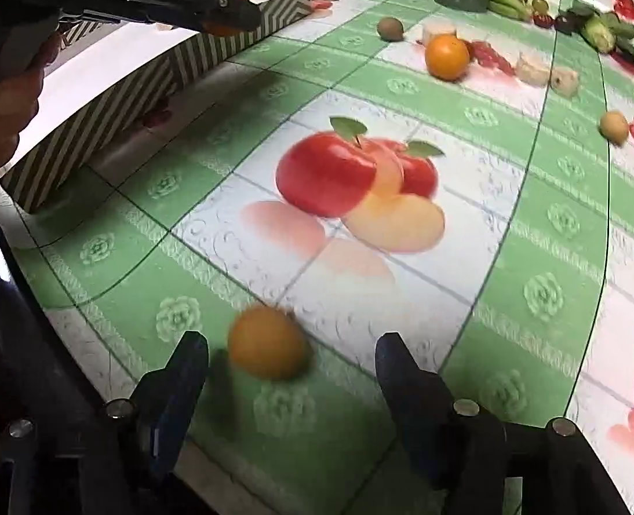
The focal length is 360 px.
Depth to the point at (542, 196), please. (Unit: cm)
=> 16.1
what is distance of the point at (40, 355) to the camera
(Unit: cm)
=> 12.7
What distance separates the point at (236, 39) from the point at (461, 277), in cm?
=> 25.1
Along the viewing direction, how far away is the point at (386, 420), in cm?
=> 11.4
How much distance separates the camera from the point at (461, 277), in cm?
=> 14.1
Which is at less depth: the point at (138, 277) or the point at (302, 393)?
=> point at (302, 393)
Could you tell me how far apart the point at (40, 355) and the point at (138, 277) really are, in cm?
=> 6.5
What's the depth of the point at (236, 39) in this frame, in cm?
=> 25.0
